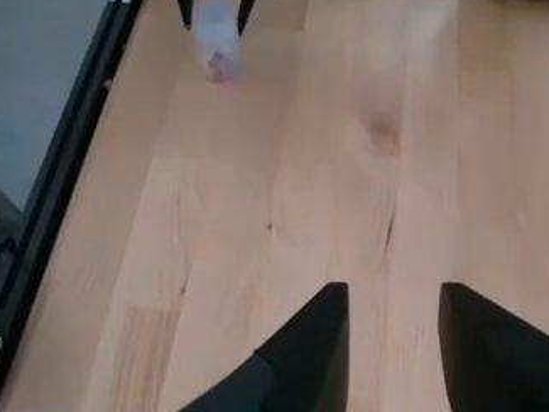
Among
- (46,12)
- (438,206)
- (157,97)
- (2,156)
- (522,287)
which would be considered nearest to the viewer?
(522,287)

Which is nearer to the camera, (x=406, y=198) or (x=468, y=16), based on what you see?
(x=406, y=198)

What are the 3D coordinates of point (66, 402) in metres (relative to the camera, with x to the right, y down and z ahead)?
(-0.129, 0.123, 0.358)

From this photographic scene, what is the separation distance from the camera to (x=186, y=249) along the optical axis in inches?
15.77

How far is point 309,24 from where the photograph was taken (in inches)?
19.35

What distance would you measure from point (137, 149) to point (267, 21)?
0.544ft

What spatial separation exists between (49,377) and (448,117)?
13.82 inches

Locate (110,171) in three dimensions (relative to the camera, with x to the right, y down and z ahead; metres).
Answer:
(-0.121, -0.026, 0.430)

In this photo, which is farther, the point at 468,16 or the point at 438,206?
the point at 468,16

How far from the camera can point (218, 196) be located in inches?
16.47

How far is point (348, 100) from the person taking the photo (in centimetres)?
45.5

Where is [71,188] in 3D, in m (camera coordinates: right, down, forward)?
(-0.149, -0.013, 0.430)

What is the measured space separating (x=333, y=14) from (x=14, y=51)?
128.0 centimetres

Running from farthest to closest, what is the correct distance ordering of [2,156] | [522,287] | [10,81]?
[10,81] → [2,156] → [522,287]

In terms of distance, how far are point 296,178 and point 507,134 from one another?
0.182 metres

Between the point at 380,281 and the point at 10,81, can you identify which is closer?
the point at 380,281

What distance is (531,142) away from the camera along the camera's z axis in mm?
435

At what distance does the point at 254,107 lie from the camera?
454mm

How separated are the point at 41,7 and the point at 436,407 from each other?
160.1 cm

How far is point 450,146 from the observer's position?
1.425 feet

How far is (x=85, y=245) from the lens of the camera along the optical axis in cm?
40.4

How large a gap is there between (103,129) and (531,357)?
420 mm

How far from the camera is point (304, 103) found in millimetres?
454
